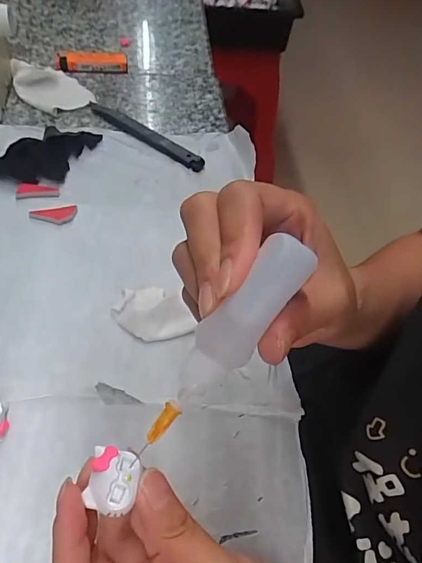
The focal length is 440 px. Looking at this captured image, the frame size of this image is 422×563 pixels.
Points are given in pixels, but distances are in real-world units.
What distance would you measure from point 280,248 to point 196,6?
2.248ft

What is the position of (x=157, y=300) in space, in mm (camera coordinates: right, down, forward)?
(-39, 15, 314)

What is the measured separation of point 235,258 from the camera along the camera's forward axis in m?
0.157

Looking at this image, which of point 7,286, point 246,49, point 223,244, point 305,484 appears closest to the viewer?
point 223,244

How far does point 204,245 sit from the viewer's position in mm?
170

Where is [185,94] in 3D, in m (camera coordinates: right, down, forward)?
(-0.030, -0.208, 0.528)

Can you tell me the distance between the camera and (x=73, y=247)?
355 millimetres

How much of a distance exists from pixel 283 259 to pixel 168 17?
62.6cm

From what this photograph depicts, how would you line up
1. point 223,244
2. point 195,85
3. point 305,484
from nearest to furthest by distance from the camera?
point 223,244 < point 305,484 < point 195,85

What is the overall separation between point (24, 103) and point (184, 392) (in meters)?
0.365

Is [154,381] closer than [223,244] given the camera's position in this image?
No

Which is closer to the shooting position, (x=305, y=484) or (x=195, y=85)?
(x=305, y=484)

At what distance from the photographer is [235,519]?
0.236 m

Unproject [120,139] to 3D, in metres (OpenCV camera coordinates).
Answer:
(-0.091, -0.138, 0.454)

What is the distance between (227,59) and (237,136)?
0.793 m

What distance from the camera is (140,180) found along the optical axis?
1.379 feet

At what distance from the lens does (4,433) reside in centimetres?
25.1

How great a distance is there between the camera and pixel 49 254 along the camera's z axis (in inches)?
13.72

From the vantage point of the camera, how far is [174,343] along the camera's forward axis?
30.4 centimetres

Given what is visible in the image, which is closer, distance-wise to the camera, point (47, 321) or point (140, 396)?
point (140, 396)

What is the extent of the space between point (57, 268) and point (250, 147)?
222mm

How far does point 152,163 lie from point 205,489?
306 mm

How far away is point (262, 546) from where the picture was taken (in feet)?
0.751
